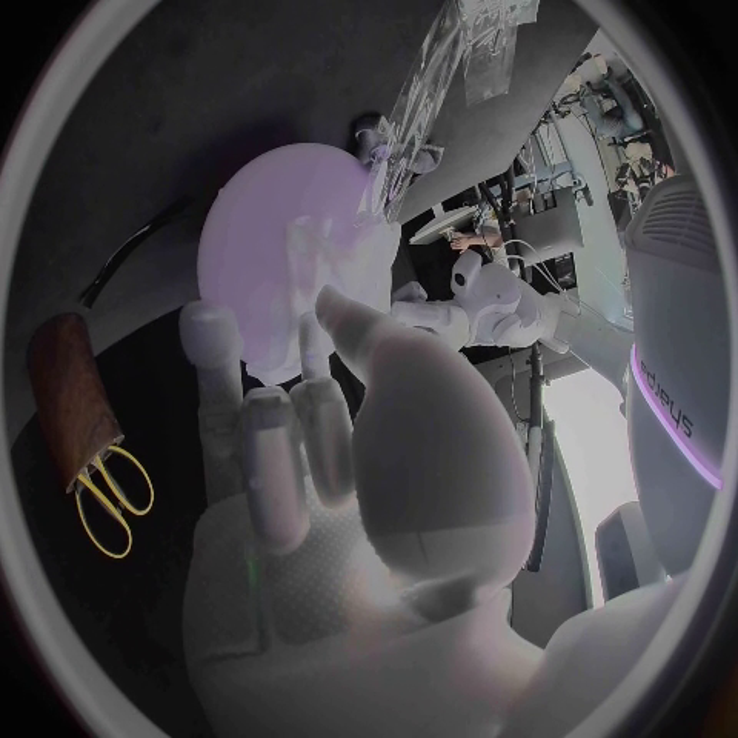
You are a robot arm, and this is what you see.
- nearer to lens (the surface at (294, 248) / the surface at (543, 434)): The surface at (294, 248)
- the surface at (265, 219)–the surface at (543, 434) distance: 71.1 cm
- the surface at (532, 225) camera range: 88.6 cm
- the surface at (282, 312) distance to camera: 12.9 cm
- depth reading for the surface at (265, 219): 10.9 cm
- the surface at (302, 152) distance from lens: 10.7 cm
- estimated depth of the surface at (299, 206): 11.0 cm
